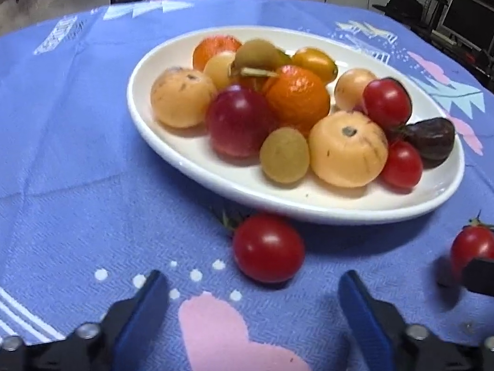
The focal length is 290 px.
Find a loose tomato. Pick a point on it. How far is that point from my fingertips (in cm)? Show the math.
Where the fingertips would meet: at (251, 272), depth ≈ 13.1 cm
Loose tomato: at (268, 248), depth ≈ 11.7 cm
Ahead = object depth − fingertip depth = 11.7 − 13.1 = -1.4 cm
Right of the fingertips ≈ 0.7 cm
Down from the fingertips ≈ -1.4 cm
Total distance = √(ahead² + right² + down²) = √((-1.4)² + 0.7² + (-1.4)²) = 2.1 cm
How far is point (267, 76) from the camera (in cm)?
16.2
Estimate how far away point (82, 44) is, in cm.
28.9
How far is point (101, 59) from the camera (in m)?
0.258
